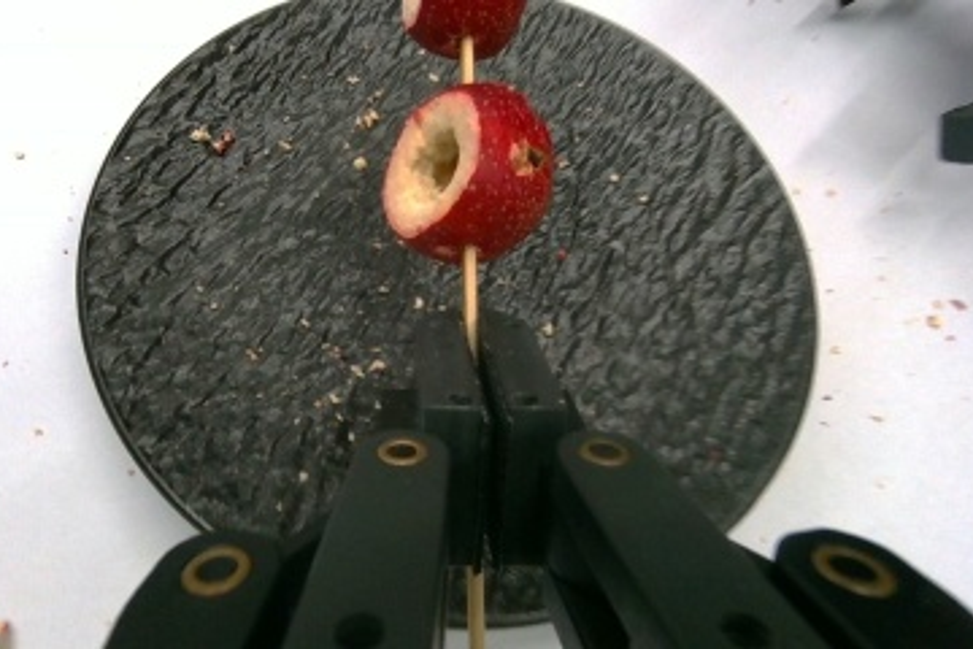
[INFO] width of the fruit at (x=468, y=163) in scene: 2.7 cm
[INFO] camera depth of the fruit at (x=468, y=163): 8.8 cm
